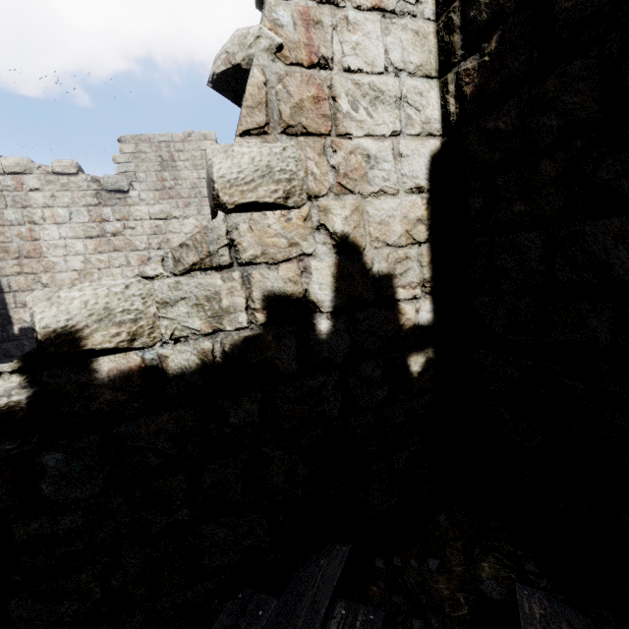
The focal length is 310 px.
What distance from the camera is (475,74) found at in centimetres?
246

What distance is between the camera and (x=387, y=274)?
279cm

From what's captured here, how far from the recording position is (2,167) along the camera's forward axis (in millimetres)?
8969

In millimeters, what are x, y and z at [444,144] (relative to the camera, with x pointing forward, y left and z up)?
(2848, -1179, 1535)

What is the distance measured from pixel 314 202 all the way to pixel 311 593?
118 inches

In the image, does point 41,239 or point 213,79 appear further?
point 41,239

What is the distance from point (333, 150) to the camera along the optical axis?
2.52 m

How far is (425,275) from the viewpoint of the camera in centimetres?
293

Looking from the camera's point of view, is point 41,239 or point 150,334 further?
point 41,239

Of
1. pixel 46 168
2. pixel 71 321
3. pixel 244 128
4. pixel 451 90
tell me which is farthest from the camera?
pixel 46 168

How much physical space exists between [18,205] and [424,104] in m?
11.6

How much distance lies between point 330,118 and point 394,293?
1.53 m

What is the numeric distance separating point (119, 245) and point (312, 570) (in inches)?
417

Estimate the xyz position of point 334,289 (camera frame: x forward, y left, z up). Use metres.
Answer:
(2.63, -0.17, 0.21)

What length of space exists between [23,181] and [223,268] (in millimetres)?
10955

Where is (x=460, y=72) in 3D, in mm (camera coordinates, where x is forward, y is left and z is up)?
(2580, -1197, 1987)

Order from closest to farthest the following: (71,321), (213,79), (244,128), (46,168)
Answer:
(71,321)
(244,128)
(213,79)
(46,168)

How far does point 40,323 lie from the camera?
1.94 metres

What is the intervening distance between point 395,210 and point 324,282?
0.92 m

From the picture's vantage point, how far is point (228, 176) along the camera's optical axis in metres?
2.24

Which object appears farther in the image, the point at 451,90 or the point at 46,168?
the point at 46,168

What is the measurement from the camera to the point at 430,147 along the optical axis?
283 centimetres

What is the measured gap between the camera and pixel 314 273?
255 centimetres
